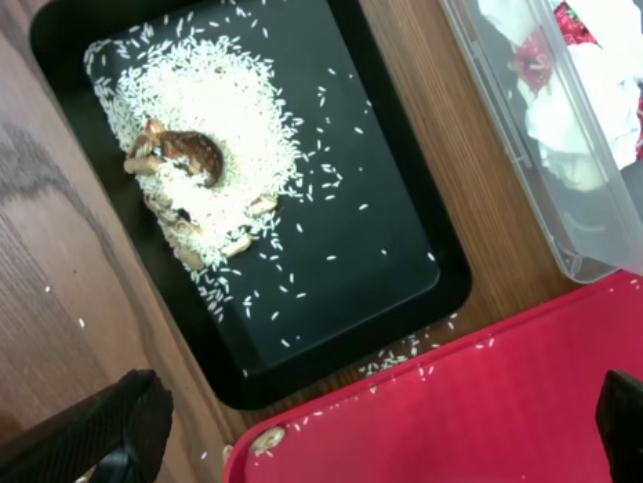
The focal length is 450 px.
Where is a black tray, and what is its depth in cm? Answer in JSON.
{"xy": [378, 296], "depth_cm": 34.0}
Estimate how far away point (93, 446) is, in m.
0.07
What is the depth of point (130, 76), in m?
0.29
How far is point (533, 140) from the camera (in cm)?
34.0
